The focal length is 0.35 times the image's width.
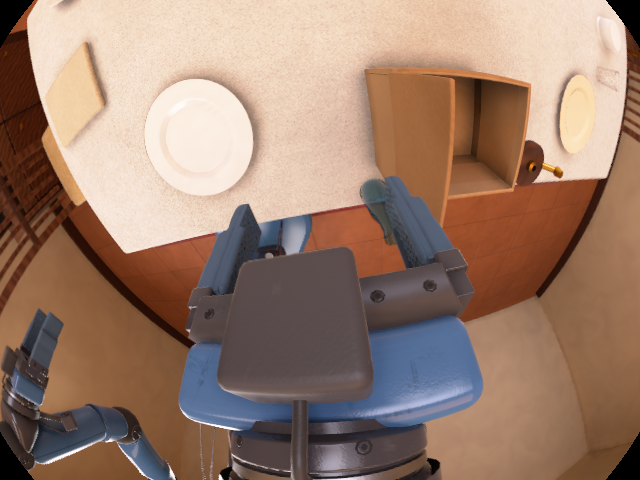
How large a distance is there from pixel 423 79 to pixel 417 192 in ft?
0.407

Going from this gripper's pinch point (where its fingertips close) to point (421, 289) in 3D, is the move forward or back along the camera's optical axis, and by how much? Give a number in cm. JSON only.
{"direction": "back", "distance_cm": 9.1}

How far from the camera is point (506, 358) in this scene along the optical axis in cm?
216.7

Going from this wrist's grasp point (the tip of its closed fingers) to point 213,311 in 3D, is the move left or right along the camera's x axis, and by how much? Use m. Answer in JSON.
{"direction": "left", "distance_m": 0.039}

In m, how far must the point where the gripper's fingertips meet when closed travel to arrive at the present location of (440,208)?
0.117

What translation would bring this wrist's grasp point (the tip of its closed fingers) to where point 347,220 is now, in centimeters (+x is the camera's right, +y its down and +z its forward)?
(18.4, -10.5, 132.8)

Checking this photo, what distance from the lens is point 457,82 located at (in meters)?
0.304

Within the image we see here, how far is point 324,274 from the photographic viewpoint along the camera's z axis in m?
0.051

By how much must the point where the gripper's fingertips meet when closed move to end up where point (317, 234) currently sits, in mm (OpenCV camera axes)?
(-16, -14, 1404)

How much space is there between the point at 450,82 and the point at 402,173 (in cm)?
15.3

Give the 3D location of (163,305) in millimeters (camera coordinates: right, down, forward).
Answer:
(-1976, 827, 2280)

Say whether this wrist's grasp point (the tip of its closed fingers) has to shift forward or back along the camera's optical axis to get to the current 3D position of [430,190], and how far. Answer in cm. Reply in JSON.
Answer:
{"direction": "forward", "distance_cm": 4.2}

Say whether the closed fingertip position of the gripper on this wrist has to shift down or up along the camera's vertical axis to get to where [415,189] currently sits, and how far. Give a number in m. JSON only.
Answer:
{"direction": "up", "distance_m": 0.033}

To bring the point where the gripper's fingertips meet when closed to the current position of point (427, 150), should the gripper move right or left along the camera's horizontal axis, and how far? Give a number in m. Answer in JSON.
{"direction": "right", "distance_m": 0.101}

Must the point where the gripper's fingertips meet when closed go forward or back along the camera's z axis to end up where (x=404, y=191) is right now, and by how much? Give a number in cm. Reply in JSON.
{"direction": "back", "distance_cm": 3.2}

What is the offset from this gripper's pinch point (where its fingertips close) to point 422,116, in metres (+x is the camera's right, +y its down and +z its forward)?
(0.093, -0.087, 0.011)

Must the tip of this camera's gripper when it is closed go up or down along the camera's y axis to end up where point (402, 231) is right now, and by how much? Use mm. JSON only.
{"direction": "down", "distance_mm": 19}

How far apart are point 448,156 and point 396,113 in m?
0.106

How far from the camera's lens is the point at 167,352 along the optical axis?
252.2 centimetres

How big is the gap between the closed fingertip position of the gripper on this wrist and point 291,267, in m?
0.107
